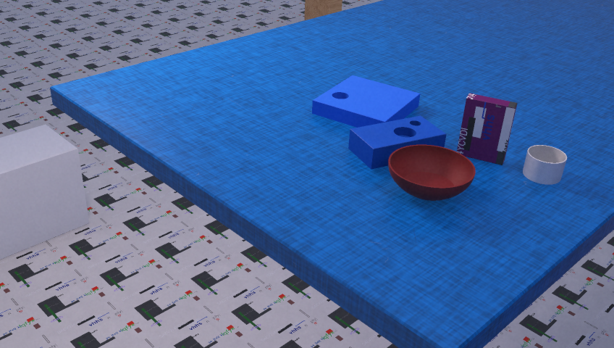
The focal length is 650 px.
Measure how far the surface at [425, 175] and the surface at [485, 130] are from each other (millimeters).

97

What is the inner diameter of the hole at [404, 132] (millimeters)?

27

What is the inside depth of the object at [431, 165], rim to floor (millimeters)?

25

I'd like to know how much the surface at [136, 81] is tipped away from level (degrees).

0

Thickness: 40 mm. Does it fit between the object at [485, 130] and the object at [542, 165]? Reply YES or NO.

NO

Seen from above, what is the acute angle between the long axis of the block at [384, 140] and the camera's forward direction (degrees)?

62

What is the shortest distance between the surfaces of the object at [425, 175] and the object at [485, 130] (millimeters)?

54

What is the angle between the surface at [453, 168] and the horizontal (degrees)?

52

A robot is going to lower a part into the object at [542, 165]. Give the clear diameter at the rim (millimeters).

41

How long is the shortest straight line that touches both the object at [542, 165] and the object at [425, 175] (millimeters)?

80

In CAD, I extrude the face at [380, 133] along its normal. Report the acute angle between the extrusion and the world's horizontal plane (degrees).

90

